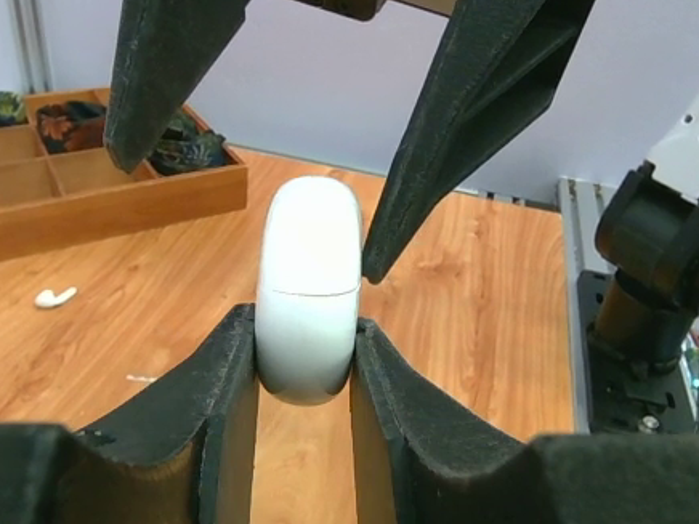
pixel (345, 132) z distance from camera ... 81.6 cm
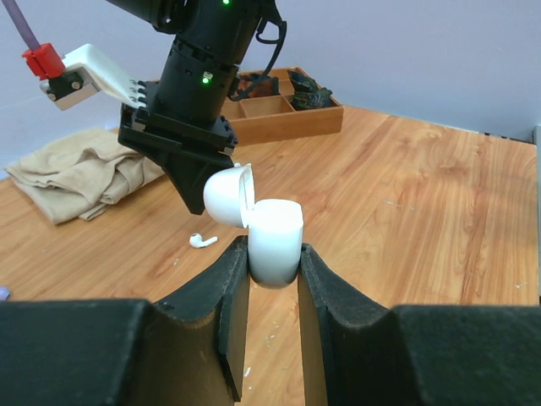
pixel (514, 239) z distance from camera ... 39.4 cm
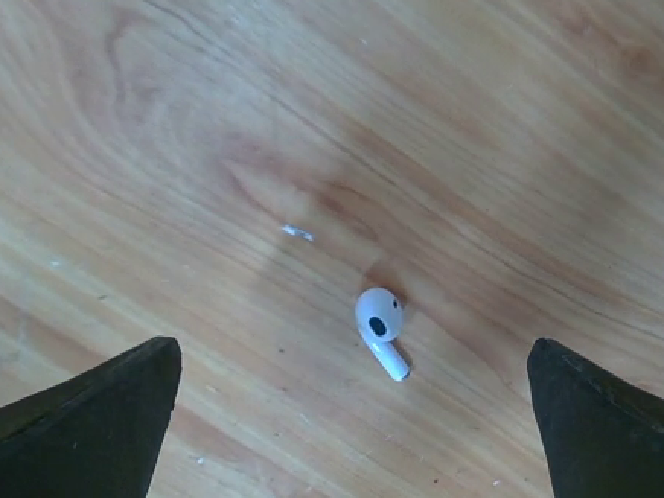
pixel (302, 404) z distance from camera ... 19.7 cm
